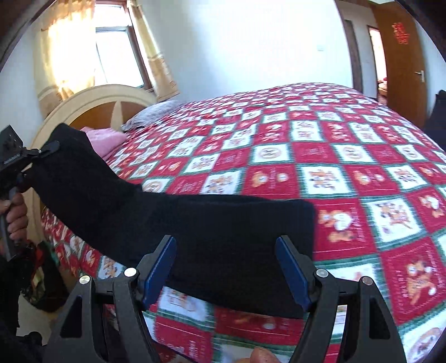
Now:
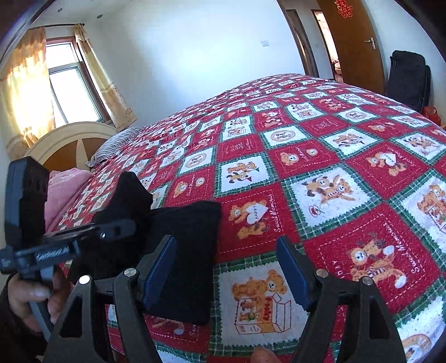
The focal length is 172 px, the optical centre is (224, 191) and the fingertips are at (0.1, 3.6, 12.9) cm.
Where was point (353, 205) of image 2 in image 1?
[410, 233]
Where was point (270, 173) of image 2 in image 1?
[349, 187]
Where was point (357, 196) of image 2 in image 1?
[413, 226]
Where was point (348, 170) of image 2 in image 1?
[407, 203]
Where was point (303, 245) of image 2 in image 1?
[380, 256]
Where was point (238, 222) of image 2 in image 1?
[328, 226]
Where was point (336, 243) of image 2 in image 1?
[399, 258]
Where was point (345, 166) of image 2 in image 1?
[404, 198]
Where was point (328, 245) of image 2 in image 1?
[394, 258]
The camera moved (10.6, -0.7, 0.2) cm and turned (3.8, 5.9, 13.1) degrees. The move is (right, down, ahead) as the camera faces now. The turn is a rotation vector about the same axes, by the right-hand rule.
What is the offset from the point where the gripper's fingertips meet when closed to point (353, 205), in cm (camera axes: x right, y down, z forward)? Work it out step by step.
In image 1: (410, 233)
Lens distortion: too large to triangulate
Depth ≈ 13.5 cm
Right of the camera ≈ 12.7 cm
Down from the camera ≈ 1.4 cm
Offset = (right, down, depth) − fingertips = (12.7, 1.4, 13.5) − (0.1, 3.6, 12.9) = (12.6, -2.2, 0.6) cm
Between the fingers? no
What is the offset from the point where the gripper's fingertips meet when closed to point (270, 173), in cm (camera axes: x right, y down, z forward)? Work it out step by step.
In image 1: (349, 187)
Lens distortion: too large to triangulate
Depth ≈ 24.1 cm
Right of the camera ≈ 6.5 cm
Down from the camera ≈ -2.7 cm
Offset = (right, down, depth) − fingertips = (6.5, -2.7, 24.1) − (0.1, 3.6, 12.9) = (6.4, -6.3, 11.2) cm
Between the fingers? no
